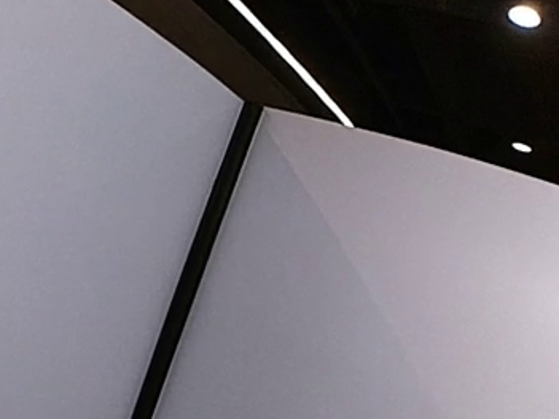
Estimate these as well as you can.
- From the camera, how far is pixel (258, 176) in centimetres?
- 105 cm
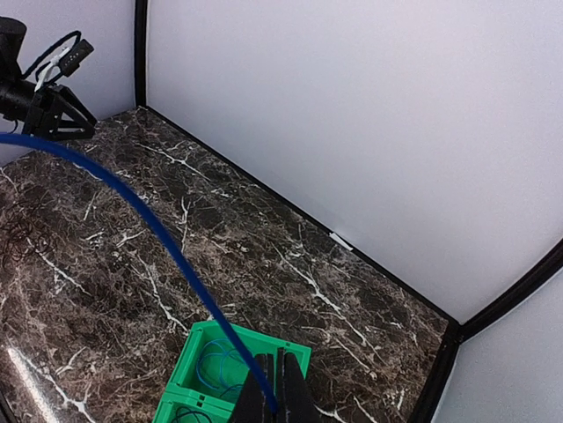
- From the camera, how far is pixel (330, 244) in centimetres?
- 66 cm
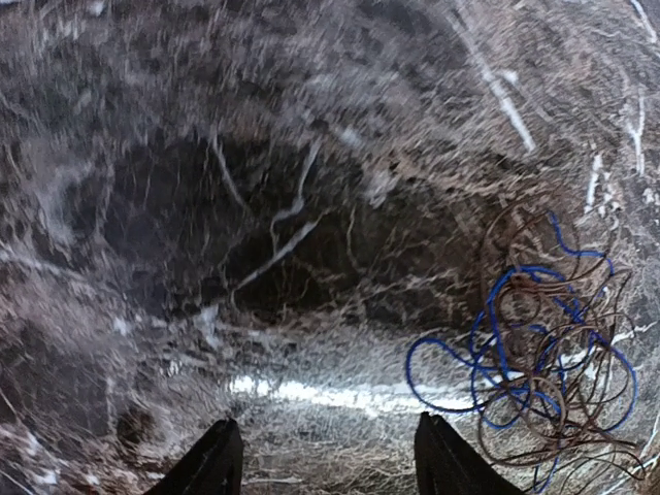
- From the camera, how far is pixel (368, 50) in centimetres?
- 15 cm
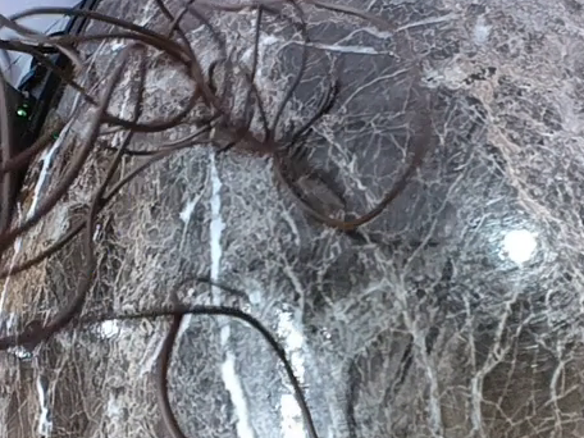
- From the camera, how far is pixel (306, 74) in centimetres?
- 17 cm
